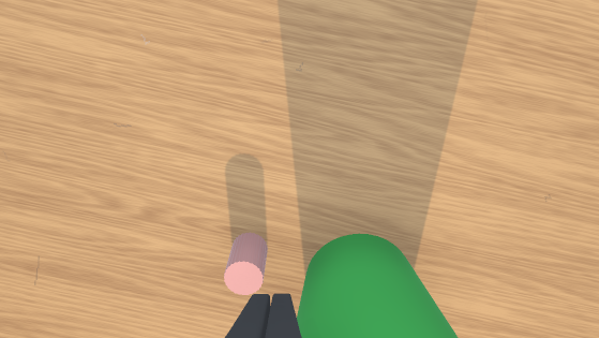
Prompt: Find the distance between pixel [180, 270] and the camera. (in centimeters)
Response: Looks like 25.6 centimeters.

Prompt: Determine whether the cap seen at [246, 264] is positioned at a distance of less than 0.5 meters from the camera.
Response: yes

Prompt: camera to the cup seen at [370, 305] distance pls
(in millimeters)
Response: It's roughly 178 millimeters from the lens.

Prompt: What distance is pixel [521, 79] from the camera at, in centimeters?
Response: Roughly 21.9 centimeters.

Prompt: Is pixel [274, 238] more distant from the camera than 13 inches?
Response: no

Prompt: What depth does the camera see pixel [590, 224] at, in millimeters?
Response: About 244 millimeters.

